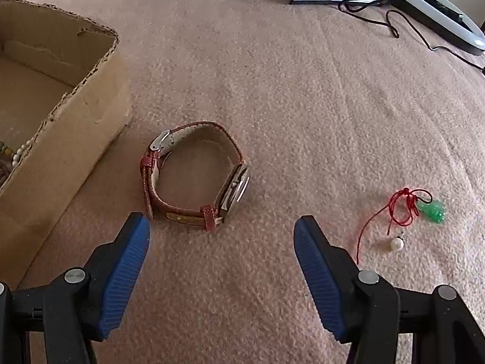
Query: Sweeping the red-strapped watch farther from the green charm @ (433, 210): fingers go on which side of the red-strapped watch, left or right, in the camera view?
Result: Right
Query: Would a hand coming straight in from the left edge of the frame pass the green charm's horizontal position before reaching the red-strapped watch's?
Result: No
